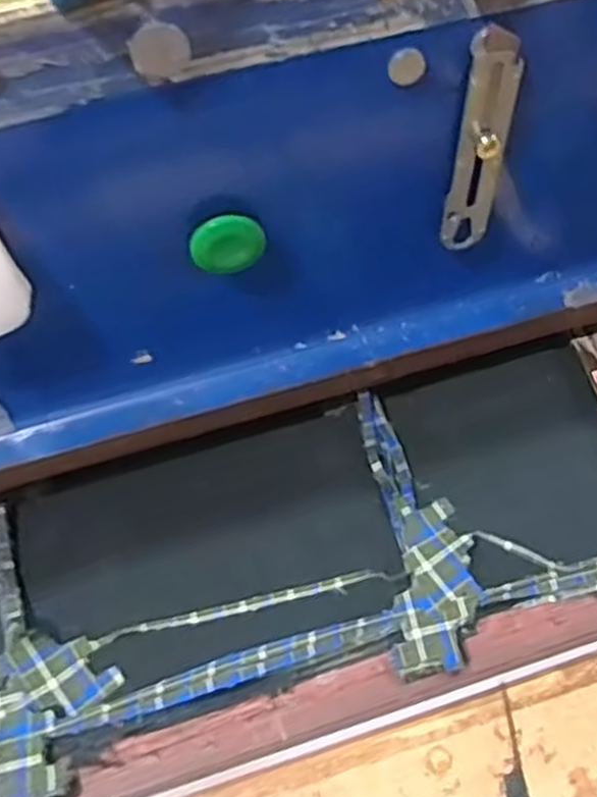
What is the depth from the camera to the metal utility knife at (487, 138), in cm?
42.5
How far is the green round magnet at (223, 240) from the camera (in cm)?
41.8
